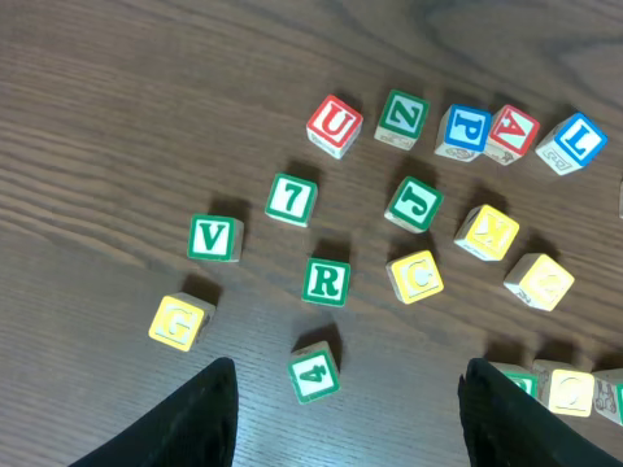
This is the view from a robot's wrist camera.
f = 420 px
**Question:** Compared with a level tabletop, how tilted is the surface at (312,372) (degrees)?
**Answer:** 1

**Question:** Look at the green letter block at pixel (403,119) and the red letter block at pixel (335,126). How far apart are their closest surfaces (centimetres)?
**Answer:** 1.1

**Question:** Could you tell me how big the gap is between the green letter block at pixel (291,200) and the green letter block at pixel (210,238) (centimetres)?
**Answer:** 2.1

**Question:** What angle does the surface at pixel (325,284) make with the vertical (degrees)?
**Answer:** 90

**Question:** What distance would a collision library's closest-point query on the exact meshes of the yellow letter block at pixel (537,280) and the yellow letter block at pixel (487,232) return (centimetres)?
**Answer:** 1.8

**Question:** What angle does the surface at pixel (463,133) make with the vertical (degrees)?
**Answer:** 90

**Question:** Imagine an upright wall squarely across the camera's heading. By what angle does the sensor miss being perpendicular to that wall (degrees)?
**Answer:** 5

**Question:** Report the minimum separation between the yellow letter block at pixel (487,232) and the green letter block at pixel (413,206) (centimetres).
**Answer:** 2.4

